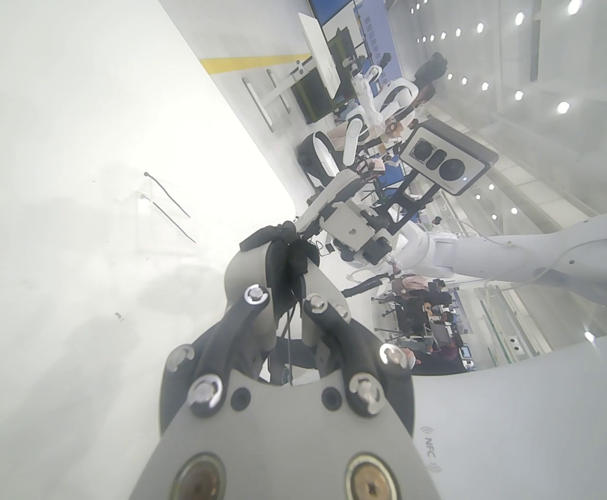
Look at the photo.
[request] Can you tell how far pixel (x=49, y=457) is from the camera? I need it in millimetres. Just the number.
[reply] 185
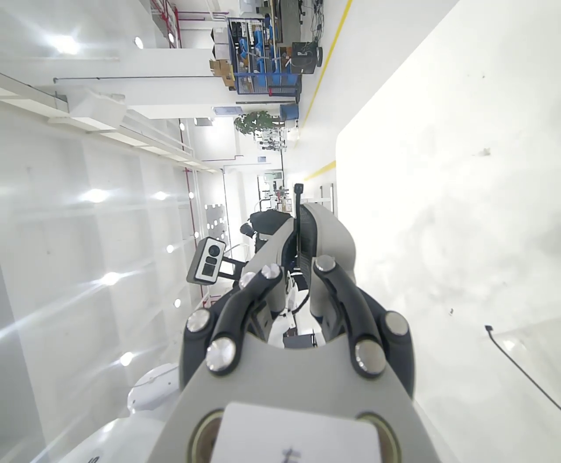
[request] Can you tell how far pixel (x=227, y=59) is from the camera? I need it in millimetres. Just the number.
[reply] 4037
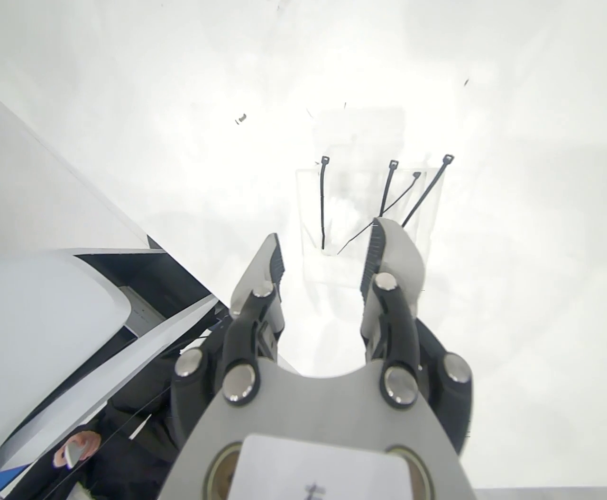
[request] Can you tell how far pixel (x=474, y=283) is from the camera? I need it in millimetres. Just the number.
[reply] 179
